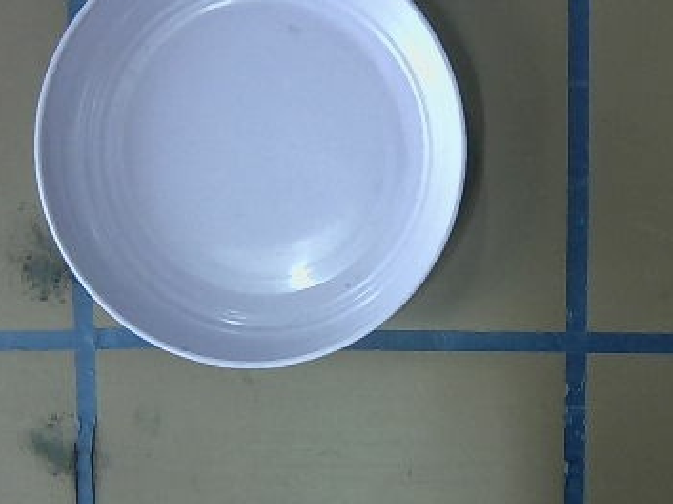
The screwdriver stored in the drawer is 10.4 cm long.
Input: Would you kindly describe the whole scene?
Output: A glossy, pale round dish with a raised rim sits in the upper left, partly cut off by the top edge of the photo. Beneath it is a brownish surface crossed by blue lines that form a grid, with dark smudges near the left side. The dish casts a soft shadow to its right.
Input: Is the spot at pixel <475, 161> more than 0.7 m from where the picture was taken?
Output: no
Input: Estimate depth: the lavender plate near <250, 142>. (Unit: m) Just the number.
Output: 0.430
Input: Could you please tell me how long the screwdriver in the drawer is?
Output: The screwdriver in the drawer is 10.4 cm long.
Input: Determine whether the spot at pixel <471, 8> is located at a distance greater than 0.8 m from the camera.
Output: no
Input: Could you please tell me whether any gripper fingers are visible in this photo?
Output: No gripper fingers are visible in this photo.
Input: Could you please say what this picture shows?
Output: The picture shows a shiny, pale lavender-white round dish on a brownish surface marked with blue lines.
